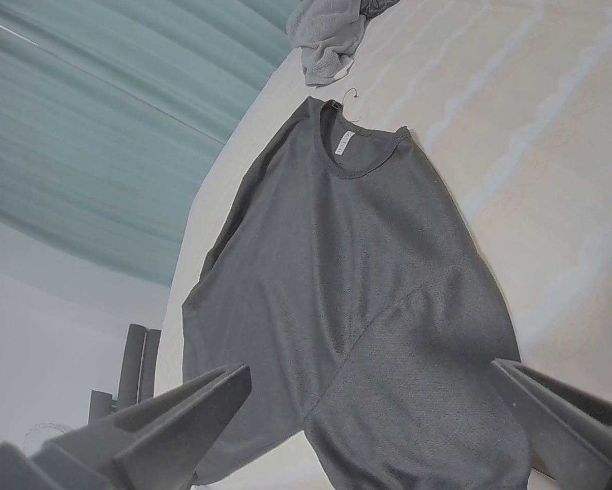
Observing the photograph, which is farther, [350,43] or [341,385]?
[350,43]

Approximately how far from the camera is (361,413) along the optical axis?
5.97 inches

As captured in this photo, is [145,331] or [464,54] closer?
[464,54]

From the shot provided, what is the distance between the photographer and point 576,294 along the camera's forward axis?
0.080 metres

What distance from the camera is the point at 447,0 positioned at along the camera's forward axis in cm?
23.7

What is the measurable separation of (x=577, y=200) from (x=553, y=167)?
25 millimetres

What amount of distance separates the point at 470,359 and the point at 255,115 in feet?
3.394

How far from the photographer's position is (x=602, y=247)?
0.073m

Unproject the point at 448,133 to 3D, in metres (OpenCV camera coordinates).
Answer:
(0.109, -0.089, 0.177)

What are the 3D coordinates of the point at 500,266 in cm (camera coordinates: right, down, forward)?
(10.4, 1.2, 11.7)

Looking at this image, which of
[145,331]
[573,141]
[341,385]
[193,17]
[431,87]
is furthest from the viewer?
[145,331]

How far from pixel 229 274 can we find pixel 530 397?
1.505 ft

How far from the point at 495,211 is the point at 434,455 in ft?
0.474

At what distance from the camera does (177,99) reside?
145.5 cm

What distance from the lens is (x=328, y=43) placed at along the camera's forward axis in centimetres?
37.9

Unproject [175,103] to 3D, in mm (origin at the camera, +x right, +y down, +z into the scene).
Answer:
(-843, -851, 1470)

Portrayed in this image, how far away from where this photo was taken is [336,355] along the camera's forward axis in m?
0.189

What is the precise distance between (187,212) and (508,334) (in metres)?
2.258

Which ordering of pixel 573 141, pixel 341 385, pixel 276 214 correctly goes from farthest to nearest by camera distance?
pixel 276 214, pixel 341 385, pixel 573 141

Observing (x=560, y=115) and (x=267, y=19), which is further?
(x=267, y=19)

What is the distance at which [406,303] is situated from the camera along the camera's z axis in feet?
0.506

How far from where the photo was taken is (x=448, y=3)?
23.2cm

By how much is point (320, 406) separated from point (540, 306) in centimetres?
16.5
